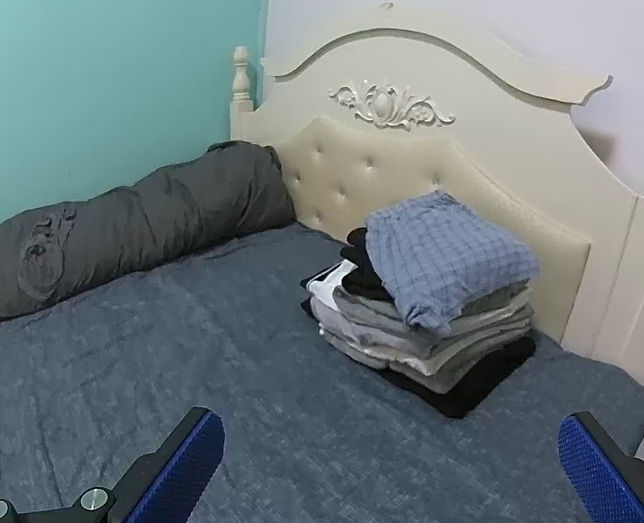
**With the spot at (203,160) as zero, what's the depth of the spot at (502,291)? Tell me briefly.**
Looks like -61.9cm.

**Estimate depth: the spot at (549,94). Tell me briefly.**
It's 59.3cm away.

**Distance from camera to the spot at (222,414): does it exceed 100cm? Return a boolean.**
False

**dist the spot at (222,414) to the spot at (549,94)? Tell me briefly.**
Roughly 77.1cm in a straight line.

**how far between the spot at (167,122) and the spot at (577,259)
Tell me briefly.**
Approximately 129.8cm.

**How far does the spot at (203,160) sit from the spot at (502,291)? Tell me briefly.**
Around 95.0cm, point to point.

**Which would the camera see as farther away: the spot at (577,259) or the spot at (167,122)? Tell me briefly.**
The spot at (167,122) is the farther one.

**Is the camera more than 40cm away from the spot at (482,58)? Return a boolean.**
True

